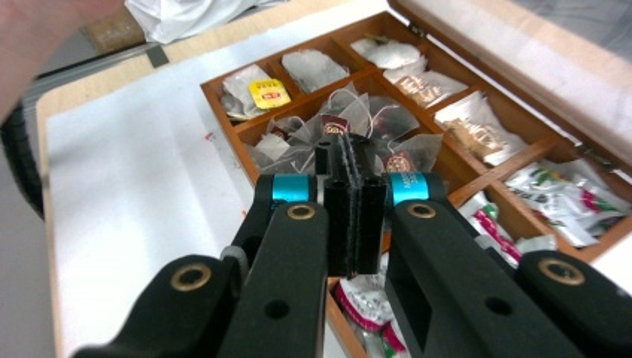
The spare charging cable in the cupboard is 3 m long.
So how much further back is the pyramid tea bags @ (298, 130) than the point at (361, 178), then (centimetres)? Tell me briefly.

Relative to the point at (361, 178), the pyramid tea bags @ (298, 130) is further back by 13.6 centimeters.

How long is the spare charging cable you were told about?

3 m long

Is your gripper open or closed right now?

Your gripper is closed.

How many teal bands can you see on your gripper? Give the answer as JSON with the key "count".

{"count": 2}

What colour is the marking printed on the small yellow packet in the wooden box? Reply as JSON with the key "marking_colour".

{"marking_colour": "red"}

